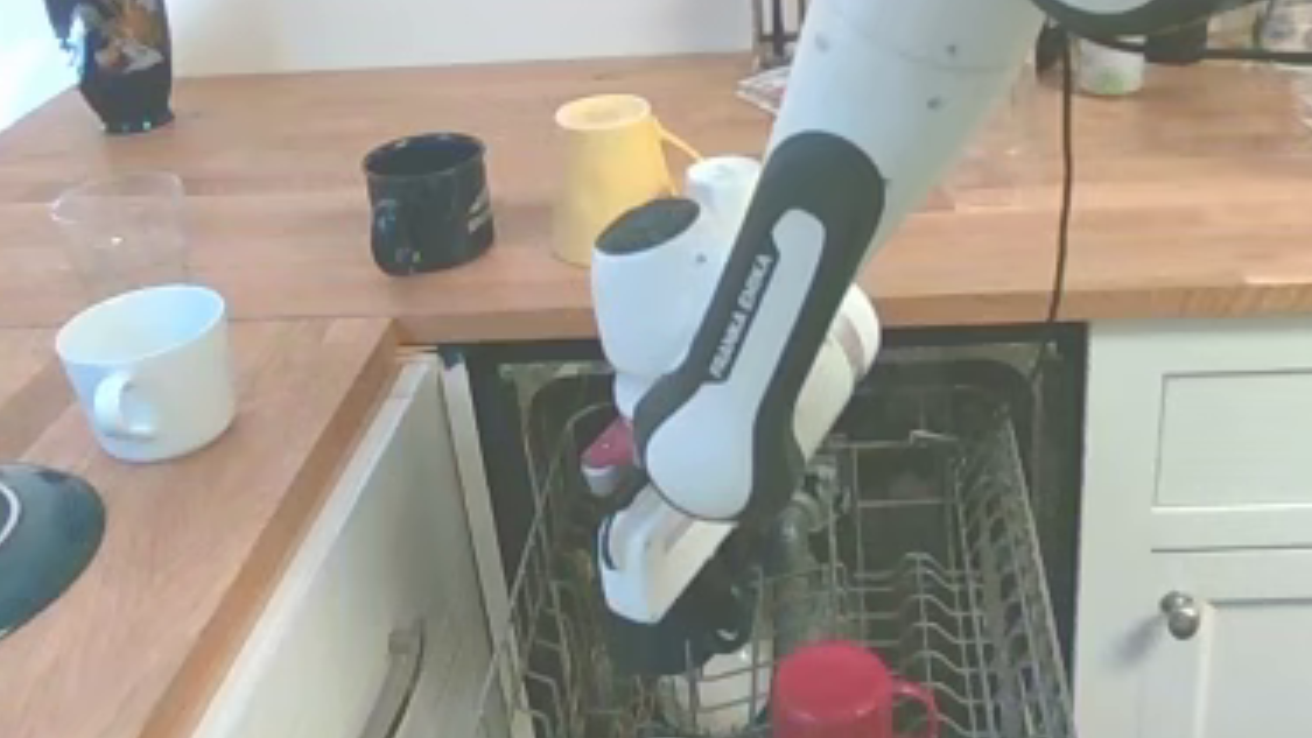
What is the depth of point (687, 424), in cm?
75.5
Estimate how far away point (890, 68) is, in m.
0.665
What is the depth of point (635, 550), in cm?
87.7
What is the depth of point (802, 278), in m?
0.698
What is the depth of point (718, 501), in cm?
76.6
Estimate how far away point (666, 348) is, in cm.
84.9
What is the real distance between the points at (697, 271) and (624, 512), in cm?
16.6
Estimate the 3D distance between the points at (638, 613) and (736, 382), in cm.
24.1
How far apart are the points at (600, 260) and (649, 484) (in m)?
0.156
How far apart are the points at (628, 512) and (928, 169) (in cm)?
32.9
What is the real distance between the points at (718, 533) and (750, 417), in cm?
24.0
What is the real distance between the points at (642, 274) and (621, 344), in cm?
5.4
